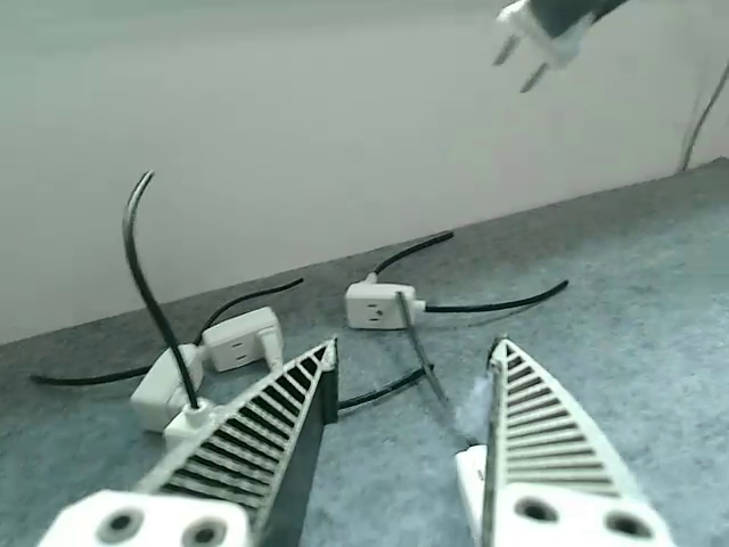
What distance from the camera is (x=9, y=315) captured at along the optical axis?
40.6cm

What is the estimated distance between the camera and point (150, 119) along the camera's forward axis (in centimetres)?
38.6

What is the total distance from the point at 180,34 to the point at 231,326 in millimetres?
211

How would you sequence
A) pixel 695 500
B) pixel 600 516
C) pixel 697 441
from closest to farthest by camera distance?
pixel 600 516 < pixel 695 500 < pixel 697 441

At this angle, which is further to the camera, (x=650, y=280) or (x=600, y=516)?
(x=650, y=280)

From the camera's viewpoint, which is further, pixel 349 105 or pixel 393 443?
pixel 349 105

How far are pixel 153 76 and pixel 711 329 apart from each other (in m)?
0.437

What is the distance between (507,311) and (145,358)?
0.277 m

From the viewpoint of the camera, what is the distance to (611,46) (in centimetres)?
52.1

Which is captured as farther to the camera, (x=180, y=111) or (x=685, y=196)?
(x=685, y=196)

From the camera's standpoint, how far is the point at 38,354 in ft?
1.297

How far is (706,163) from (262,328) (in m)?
0.618

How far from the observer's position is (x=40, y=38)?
337mm

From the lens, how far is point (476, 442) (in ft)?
0.939

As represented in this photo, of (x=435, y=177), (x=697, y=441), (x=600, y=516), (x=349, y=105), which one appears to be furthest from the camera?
(x=435, y=177)

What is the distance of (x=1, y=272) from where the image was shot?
39.2 centimetres

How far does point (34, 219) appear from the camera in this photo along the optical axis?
38.5 centimetres

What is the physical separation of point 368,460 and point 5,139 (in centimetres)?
32.6

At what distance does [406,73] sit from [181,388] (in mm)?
316

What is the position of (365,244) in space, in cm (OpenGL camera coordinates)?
(-0.1, 3.0, -50.6)

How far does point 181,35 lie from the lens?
0.369 metres

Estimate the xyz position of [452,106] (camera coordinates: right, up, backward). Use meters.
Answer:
(0.081, 0.157, -0.480)

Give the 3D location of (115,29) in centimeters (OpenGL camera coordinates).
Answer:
(-17.0, 16.7, -35.1)
